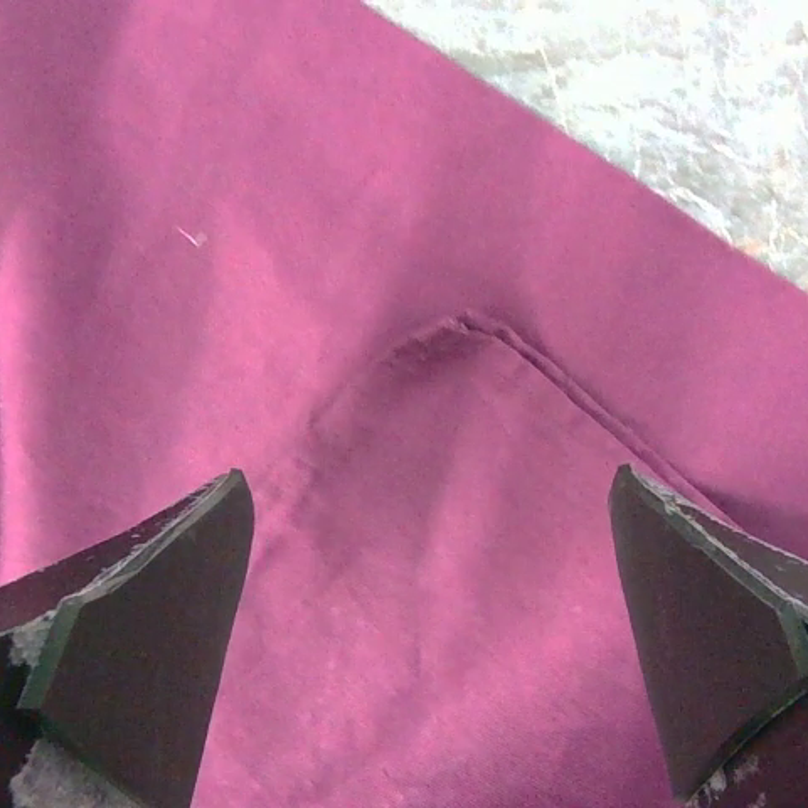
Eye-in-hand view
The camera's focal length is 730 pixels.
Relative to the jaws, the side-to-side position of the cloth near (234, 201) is forty-five millimetres to the left.
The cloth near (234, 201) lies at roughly one hundred sixty-six millimetres from the camera.
